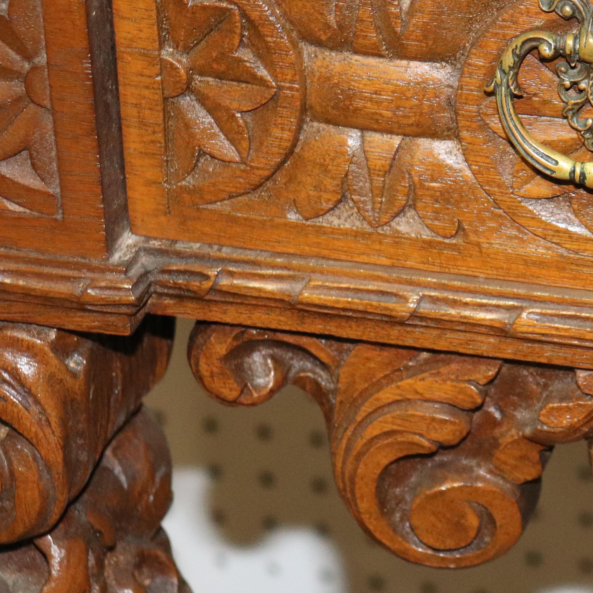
Give me the depth of the scrolled carved bracket located at (402,434).
0.903 metres
Report the depth value at the spot at pixel (311,46).
0.851 metres
I'd like the distance from the camera to the spot at pixel (19,291).
0.880 metres
How far is the spot at pixel (484,491) from where the picture was taken?
0.903 metres
Depth reading at the spot at pixel (424,215)?
0.868 metres
